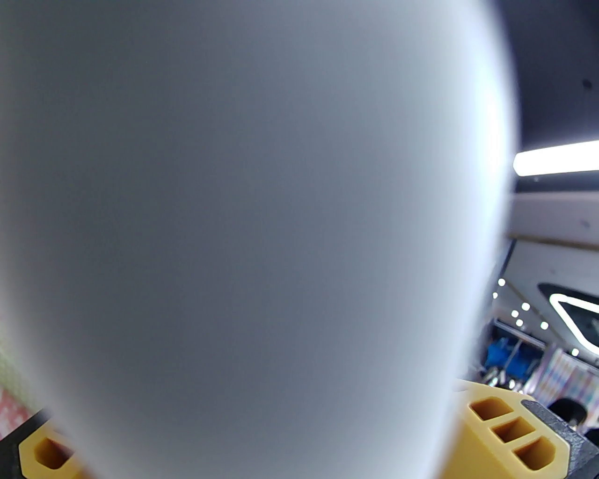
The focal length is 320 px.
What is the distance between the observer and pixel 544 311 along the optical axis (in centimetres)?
300.0

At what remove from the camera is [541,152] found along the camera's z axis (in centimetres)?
57.5

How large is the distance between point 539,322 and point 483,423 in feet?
14.217

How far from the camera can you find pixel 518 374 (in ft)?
8.508

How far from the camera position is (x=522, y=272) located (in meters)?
3.456

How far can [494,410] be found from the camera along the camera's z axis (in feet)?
0.210

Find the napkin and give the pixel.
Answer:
[253, 224]

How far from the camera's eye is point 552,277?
9.972 feet

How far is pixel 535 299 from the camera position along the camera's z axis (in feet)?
10.691

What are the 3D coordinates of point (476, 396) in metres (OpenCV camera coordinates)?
(0.053, 0.044, 0.069)

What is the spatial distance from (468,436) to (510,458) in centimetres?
1.5

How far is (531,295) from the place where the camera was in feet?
10.985

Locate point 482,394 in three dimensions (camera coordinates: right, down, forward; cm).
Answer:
(5.5, 4.4, 6.9)
